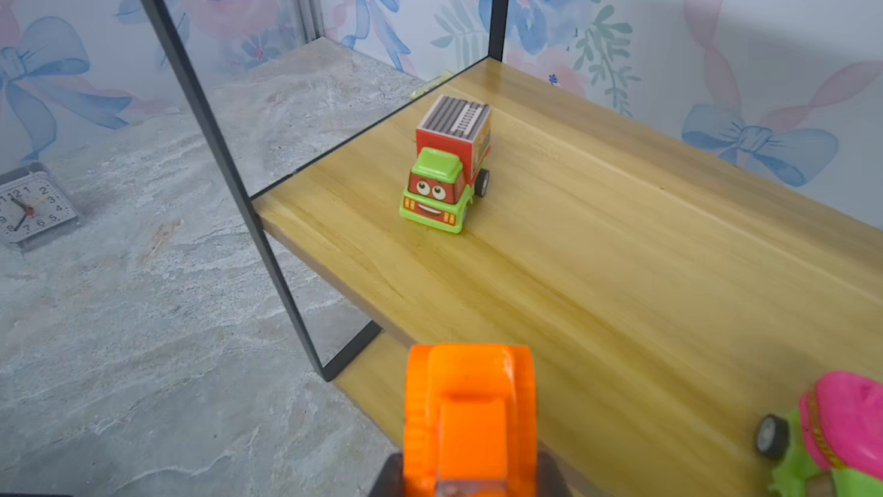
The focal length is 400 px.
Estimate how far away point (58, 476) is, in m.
0.267
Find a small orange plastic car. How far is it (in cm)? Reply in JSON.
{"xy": [469, 435], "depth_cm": 7.2}
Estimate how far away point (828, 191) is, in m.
0.431
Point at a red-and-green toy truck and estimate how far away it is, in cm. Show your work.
Pixel: (448, 178)
Endpoints: (437, 228), (464, 100)
Span in pixels = sqrt((464 - 437)^2 + (228 - 100)^2) = 131 px
True span: about 5.6 cm
Distance = focal length * true span / span in pixels = 400 * 5.6 / 131 = 17.1 cm
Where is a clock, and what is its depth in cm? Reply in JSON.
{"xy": [17, 203], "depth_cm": 36.0}
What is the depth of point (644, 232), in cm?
19.5
